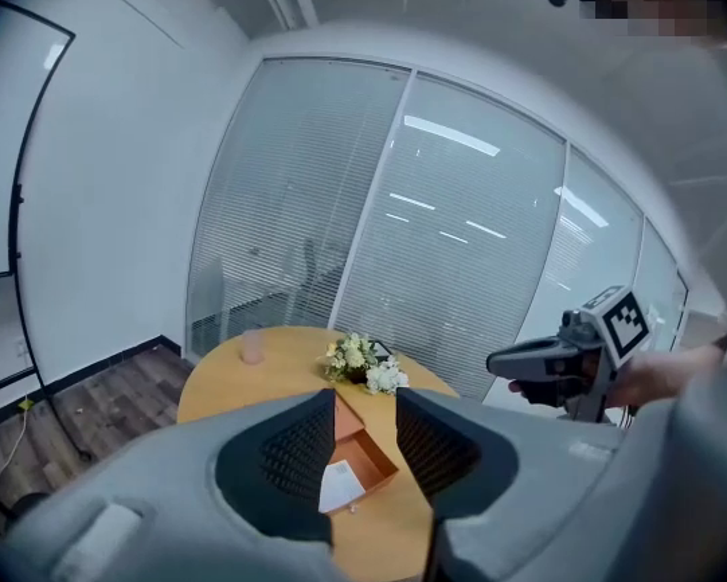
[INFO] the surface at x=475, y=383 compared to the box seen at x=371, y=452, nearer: The box seen at x=371, y=452
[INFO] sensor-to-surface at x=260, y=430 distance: 0.06 metres
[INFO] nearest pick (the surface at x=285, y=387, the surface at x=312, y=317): The surface at x=285, y=387
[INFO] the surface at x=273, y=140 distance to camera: 1.05 metres
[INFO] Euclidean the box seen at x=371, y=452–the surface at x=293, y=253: 1.05 metres
